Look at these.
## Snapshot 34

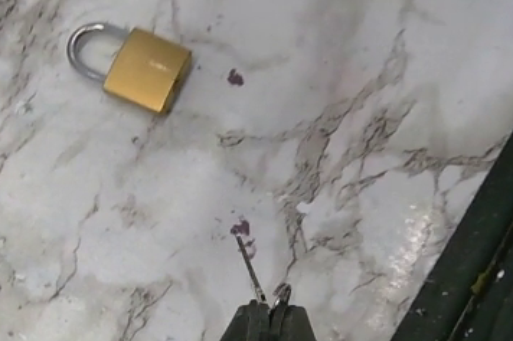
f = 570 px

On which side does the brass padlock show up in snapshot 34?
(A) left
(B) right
(A)
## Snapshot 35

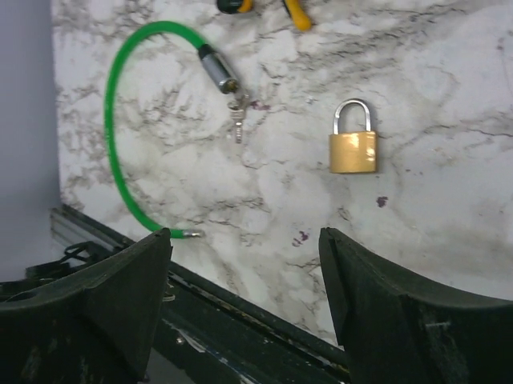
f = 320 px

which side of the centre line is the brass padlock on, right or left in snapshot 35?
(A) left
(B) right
(B)
